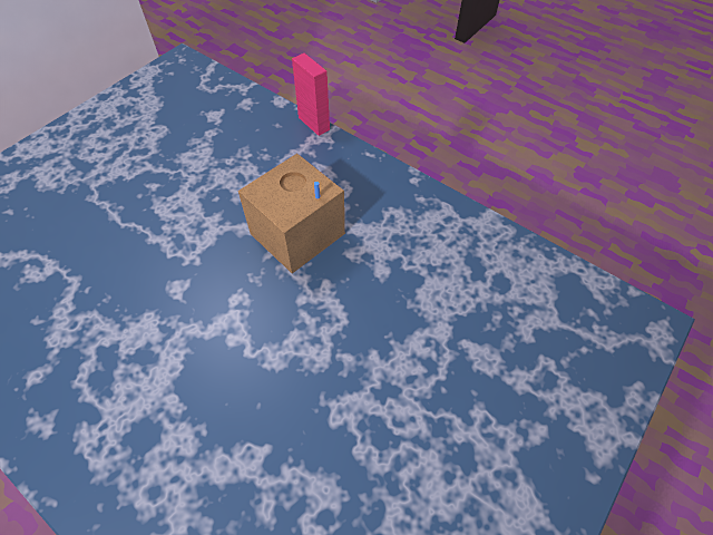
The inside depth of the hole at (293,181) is 0.5 cm.
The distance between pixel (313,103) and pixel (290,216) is 21.0 cm.
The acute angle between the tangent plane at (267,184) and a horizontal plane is 0°.
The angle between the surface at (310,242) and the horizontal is 90°.
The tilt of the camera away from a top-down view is 33°.
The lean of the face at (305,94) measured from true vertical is 0°.
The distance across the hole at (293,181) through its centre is 2.8 cm.
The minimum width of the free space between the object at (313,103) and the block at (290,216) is 11.3 cm.
